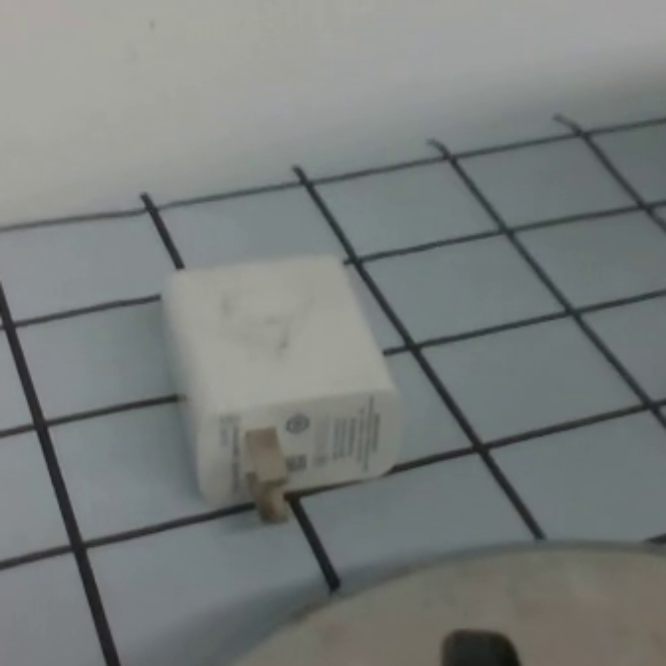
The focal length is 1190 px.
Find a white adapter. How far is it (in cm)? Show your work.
Pixel: (277, 382)
Endpoints: (185, 406), (386, 362)
Apparent size = sqrt((386 - 185)^2 + (406 - 362)^2) = 206 px
Physical size ≈ 4.6 cm
Depth = focal length * physical size / apparent size = 1190 * 4.6 / 206 = 26.6 cm
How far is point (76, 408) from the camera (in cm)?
29.2
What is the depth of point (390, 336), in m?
0.32
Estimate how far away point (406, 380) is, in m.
0.31
